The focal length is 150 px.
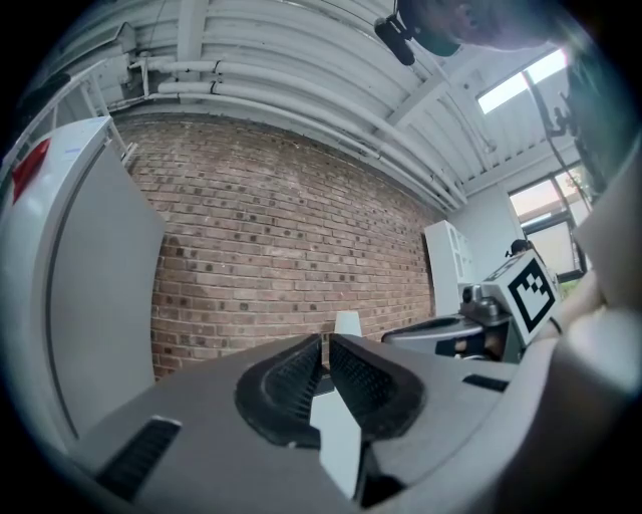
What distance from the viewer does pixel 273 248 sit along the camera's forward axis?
2.562ft

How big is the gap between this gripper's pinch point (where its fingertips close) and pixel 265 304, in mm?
679

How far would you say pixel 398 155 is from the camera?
120.1 cm

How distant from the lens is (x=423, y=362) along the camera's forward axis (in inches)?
2.17

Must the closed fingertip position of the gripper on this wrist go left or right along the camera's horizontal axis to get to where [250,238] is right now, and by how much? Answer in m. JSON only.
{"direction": "left", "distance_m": 0.380}

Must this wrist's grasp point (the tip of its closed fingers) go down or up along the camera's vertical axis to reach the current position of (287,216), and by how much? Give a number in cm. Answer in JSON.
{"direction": "up", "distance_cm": 29.6}

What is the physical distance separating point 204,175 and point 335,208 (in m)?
0.864

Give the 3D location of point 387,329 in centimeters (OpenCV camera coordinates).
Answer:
(48.1, 53.1, 99.9)

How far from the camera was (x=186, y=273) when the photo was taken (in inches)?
22.10

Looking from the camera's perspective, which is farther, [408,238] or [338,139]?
[408,238]

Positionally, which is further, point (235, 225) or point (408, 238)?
point (408, 238)

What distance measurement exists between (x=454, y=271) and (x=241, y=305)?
167.9 cm

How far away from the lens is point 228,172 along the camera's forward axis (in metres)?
0.749

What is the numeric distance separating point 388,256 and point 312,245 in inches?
26.07

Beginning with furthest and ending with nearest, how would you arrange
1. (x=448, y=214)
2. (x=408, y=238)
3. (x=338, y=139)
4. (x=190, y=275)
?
(x=448, y=214) → (x=408, y=238) → (x=338, y=139) → (x=190, y=275)

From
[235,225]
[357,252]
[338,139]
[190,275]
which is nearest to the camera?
[190,275]

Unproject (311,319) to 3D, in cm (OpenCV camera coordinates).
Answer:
(-5.8, 33.6, 78.1)

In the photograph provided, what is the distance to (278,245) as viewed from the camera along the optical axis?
0.796 meters

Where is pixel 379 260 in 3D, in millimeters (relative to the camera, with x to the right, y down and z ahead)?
(438, 22, 1109)

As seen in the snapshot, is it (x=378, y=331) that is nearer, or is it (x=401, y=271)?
(x=378, y=331)

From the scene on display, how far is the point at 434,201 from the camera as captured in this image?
192.2 centimetres

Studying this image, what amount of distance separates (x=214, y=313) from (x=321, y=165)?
120.9 cm

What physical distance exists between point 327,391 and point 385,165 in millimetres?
1880

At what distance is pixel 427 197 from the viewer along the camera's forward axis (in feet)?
6.033

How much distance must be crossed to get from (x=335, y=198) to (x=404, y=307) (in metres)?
1.034

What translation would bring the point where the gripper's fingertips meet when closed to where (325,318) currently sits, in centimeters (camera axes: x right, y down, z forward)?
(1.1, 29.1, 70.7)

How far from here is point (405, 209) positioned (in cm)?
148.9
